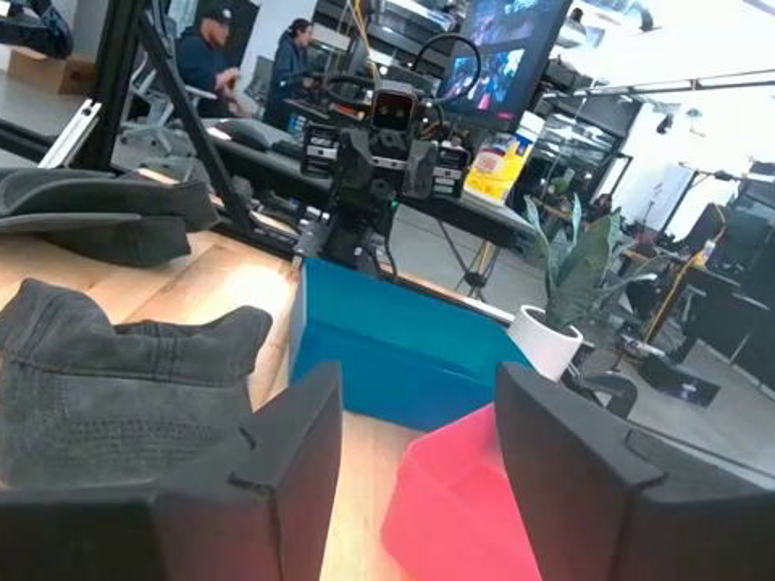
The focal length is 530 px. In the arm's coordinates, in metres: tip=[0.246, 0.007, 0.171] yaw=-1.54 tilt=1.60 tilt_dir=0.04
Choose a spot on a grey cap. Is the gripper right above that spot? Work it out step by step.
Grey cap: at (118, 396)
Going straight down, the gripper lands: below the image
Error right in the image: about -0.106 m
Error up in the image: about 0.173 m
Image right, in the arm's axes = (cos(yaw), sin(yaw)) = (cos(-1.54), sin(-1.54)) = (0.031, -1.000)
Image up, in the arm's axes = (-sin(yaw), cos(yaw)) = (1.000, 0.031)
Move = error right * image right + error up * image up = -0.106 * (0.031, -1.000) + 0.173 * (1.000, 0.031) = (0.170, 0.111) m
Goal = tip + move = (0.246, 0.007) + (0.170, 0.111) = (0.416, 0.118) m
Distance to move = sqrt(0.170^2 + 0.111^2) = 0.203 m
Lined up (within 0.02 m)? 0.203 >= 0.02, so no
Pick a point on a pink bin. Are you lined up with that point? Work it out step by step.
Pink bin: at (452, 525)
Going straight down, the gripper lands: below the image
Error right in the image: about 0.101 m
Error up in the image: about 0.145 m
Image right, in the arm's axes = (cos(yaw), sin(yaw)) = (cos(-1.54), sin(-1.54)) = (0.031, -1.000)
Image up, in the arm's axes = (-sin(yaw), cos(yaw)) = (1.000, 0.031)
Move = error right * image right + error up * image up = 0.101 * (0.031, -1.000) + 0.145 * (1.000, 0.031) = (0.148, -0.097) m
Goal = tip + move = (0.246, 0.007) + (0.148, -0.097) = (0.394, -0.090) m
Distance to move = sqrt(0.148^2 + (-0.097)^2) = 0.177 m
Lined up (within 0.02 m)? 0.177 >= 0.02, so no
